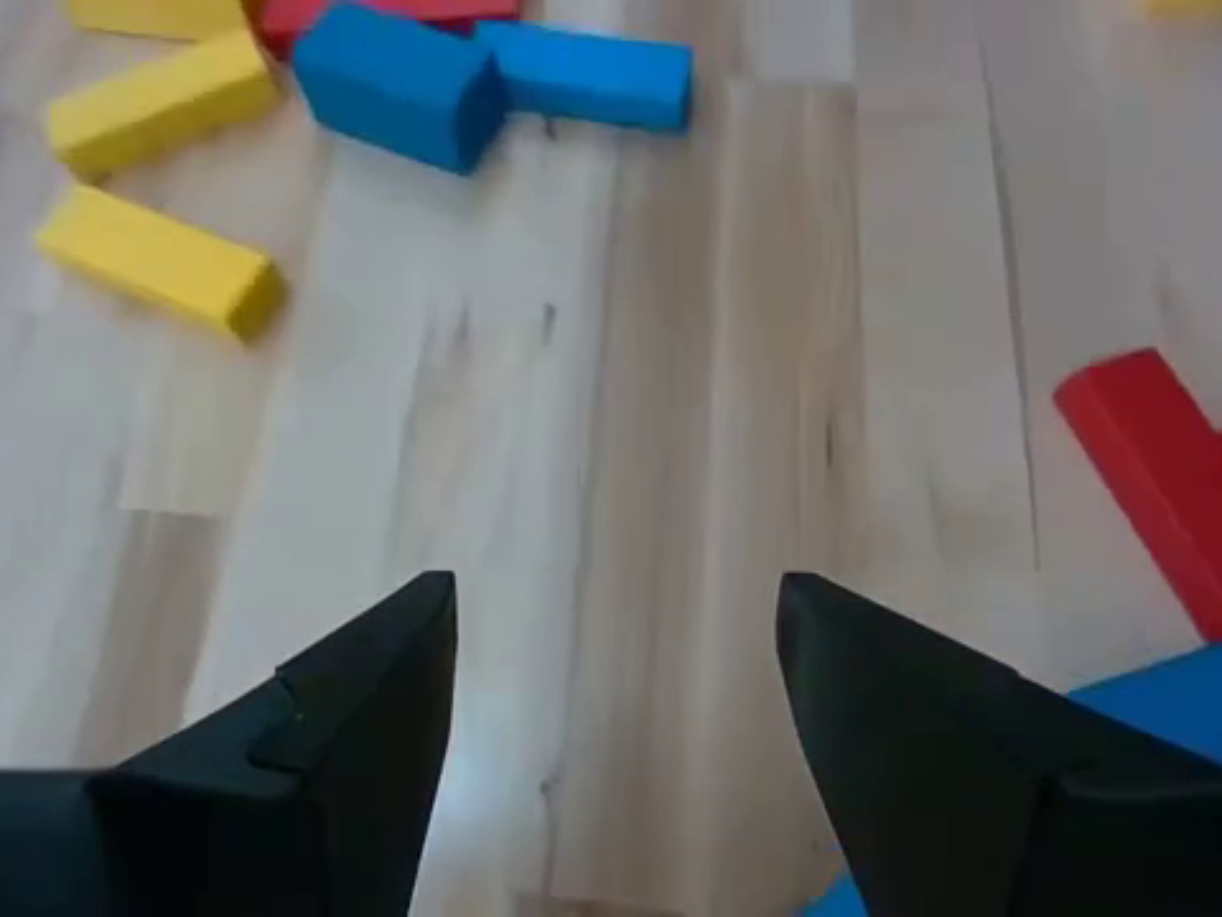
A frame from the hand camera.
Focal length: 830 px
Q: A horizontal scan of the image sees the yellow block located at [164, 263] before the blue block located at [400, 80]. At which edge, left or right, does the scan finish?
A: right
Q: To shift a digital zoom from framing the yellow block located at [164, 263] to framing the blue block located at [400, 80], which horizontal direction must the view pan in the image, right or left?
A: right
